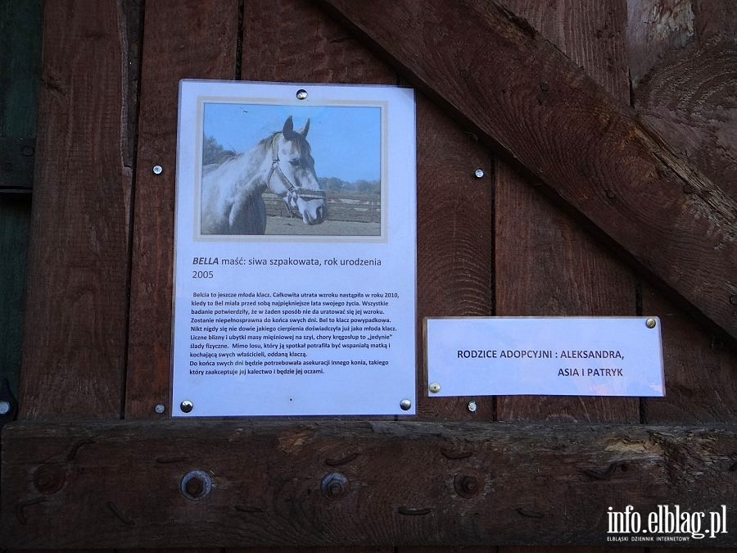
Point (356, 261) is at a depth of 695 mm.
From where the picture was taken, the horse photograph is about 703 mm away.
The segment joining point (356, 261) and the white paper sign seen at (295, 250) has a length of 56 mm.
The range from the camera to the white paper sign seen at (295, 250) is 692 mm.
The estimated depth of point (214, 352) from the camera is 676 mm.
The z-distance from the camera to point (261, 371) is 676 mm.
